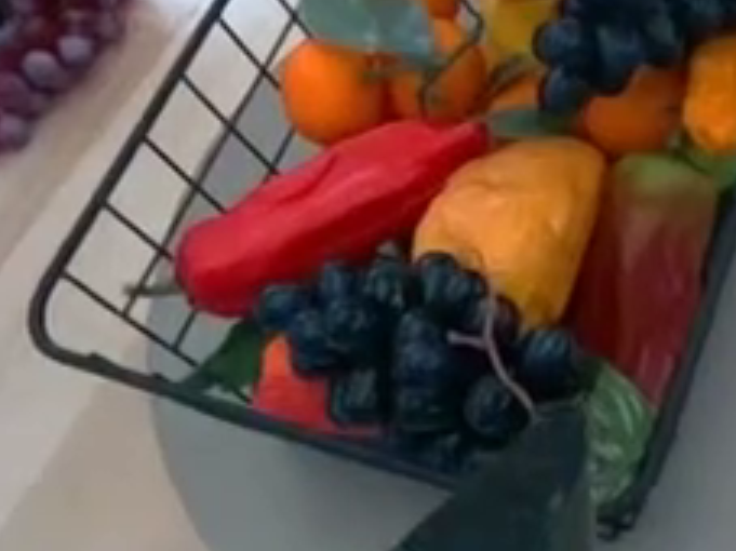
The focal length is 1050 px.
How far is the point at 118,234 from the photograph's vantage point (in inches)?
21.98

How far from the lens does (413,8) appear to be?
439 millimetres

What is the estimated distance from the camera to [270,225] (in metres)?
0.407

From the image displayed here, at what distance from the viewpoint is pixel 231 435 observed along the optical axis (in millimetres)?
479

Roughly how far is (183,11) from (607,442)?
1.367 ft

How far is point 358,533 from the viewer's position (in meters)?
0.435

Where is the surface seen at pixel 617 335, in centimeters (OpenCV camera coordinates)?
(8.9, 2.1, 36.3)

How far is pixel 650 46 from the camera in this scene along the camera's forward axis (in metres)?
0.355

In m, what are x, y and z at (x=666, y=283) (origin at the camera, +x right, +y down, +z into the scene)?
(0.105, 0.003, 0.358)

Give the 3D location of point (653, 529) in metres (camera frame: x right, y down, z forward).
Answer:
(0.110, 0.099, 0.390)

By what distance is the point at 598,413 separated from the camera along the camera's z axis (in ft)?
0.982

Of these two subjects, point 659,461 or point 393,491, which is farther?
point 393,491

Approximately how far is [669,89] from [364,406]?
0.158 metres

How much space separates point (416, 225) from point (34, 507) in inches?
8.71

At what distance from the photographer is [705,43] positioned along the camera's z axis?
0.364 m

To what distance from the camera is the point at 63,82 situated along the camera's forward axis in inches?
24.18

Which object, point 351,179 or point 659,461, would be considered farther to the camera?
point 351,179

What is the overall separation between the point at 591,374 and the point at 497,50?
184 mm

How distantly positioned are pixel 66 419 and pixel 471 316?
0.262 metres

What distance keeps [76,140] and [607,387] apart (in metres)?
0.383
